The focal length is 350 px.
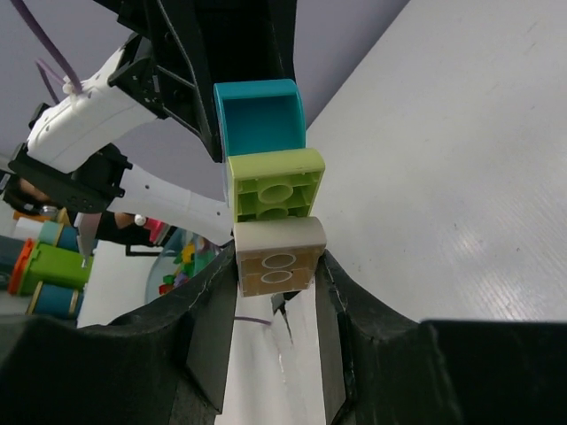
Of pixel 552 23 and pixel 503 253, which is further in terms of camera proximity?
pixel 552 23

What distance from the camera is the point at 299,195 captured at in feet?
0.421

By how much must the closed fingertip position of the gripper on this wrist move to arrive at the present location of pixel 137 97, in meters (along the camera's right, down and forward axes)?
(-0.136, -0.123, 0.171)

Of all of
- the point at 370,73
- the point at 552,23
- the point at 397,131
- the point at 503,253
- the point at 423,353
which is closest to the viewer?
the point at 423,353

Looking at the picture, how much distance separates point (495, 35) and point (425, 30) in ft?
0.462

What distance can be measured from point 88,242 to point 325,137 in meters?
0.682

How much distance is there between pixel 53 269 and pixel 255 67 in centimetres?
279.1

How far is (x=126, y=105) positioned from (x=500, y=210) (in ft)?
1.333

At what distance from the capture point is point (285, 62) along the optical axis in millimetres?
168

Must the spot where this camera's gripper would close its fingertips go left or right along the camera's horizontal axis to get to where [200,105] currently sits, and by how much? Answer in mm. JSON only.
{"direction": "left", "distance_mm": 35}

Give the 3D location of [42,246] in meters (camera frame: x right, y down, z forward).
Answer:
(-1.737, 0.253, 2.414)

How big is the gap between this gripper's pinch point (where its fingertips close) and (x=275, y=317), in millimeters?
554

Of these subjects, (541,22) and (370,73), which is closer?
(541,22)

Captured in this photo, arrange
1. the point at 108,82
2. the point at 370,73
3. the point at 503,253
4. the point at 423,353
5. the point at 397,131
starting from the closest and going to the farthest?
the point at 423,353, the point at 108,82, the point at 503,253, the point at 397,131, the point at 370,73

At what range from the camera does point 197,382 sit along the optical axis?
79 millimetres

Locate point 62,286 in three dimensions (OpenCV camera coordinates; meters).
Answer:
(-1.629, 0.542, 2.459)

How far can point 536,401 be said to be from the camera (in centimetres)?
2.9

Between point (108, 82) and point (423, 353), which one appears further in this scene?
point (108, 82)

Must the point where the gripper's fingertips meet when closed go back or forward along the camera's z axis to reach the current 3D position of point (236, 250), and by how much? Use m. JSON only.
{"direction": "back", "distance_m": 0.027}

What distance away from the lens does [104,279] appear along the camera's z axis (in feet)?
7.197

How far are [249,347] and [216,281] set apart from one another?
681 millimetres

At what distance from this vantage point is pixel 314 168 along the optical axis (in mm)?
114

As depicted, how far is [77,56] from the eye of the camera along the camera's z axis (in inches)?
24.41

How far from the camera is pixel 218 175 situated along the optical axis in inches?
34.89

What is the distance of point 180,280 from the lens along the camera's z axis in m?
1.072

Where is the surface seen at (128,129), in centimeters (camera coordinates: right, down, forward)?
(-17.4, -8.7, 37.0)

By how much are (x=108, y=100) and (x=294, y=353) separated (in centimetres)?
47.6
